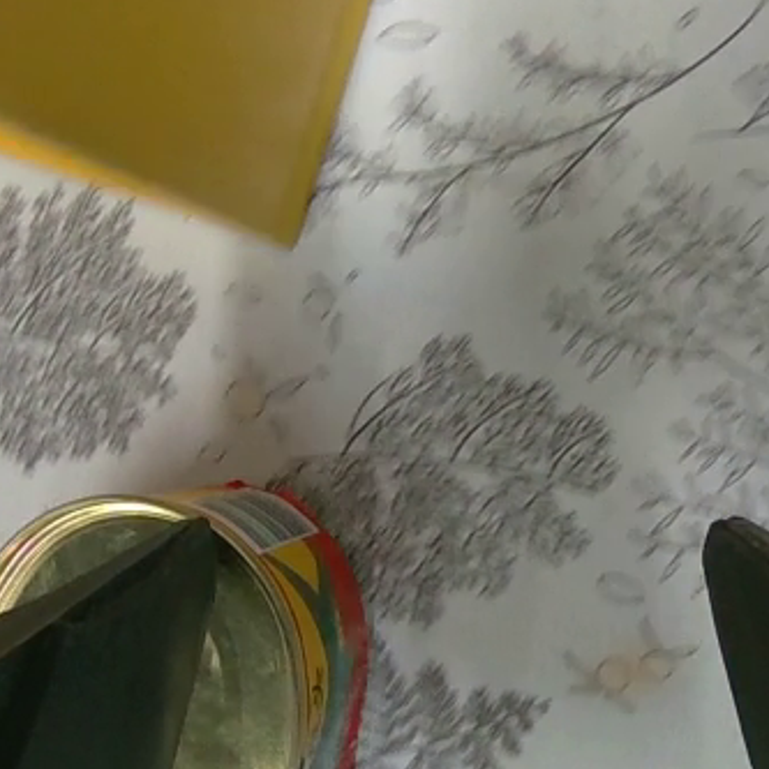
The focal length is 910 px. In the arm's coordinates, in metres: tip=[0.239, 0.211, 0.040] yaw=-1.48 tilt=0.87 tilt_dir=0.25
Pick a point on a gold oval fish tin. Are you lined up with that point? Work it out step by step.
Gold oval fish tin: at (282, 673)
Spot straight below the gripper: (499, 517)
Gap right in the picture ≈ -0.027 m
Gap up in the picture ≈ -0.021 m
Picture right, in the arm's axes = (cos(yaw), sin(yaw)) = (cos(-1.48), sin(-1.48)) = (0.091, -0.996)
Picture up, in the arm's axes = (-sin(yaw), cos(yaw)) = (0.996, 0.091)
Move = gap right * picture right + gap up * picture up = -0.027 * (0.091, -0.996) + (-0.021) * (0.996, 0.091) = (-0.023, 0.025) m
Goal = tip + move = (0.239, 0.211) + (-0.023, 0.025) = (0.216, 0.236) m
Length of the move = sqrt((-0.023)^2 + 0.025^2) = 0.034 m
Lined up (within 0.02 m)? 0.034 >= 0.02, so no
